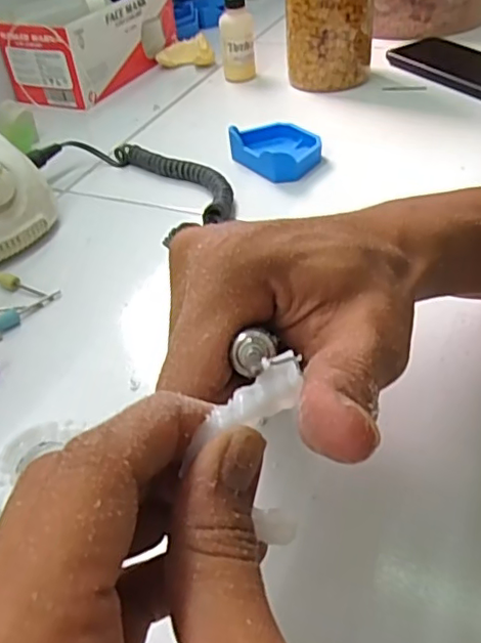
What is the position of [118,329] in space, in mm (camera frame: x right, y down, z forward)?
(-76, 5, 370)

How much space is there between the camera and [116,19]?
25.46 inches

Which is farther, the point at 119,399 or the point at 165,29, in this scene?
the point at 165,29

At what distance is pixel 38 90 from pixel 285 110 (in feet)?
0.907

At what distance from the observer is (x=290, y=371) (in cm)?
16.6

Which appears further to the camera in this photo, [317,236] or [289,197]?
[289,197]

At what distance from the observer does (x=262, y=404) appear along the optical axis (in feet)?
0.541

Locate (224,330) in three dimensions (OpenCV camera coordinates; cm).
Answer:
(-0.5, 0.3, 19.3)

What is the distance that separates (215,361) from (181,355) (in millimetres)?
11

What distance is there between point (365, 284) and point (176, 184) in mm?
320

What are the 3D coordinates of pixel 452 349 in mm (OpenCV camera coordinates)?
(118, 15, 334)

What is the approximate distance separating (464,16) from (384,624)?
71.2 centimetres

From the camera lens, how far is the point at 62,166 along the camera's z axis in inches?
20.52

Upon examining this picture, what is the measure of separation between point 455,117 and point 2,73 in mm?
489

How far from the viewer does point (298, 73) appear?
2.017 feet

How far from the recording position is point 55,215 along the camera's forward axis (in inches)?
18.00

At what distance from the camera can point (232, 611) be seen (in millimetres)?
137

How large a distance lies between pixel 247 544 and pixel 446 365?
21.1 centimetres

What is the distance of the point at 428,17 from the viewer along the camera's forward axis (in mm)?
705

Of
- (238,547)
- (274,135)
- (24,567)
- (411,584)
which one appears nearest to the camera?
(24,567)

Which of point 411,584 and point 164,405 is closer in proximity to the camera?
point 164,405

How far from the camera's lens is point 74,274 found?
0.410 metres

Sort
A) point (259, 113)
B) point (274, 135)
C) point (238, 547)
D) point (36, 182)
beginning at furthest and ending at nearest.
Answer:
point (259, 113)
point (274, 135)
point (36, 182)
point (238, 547)
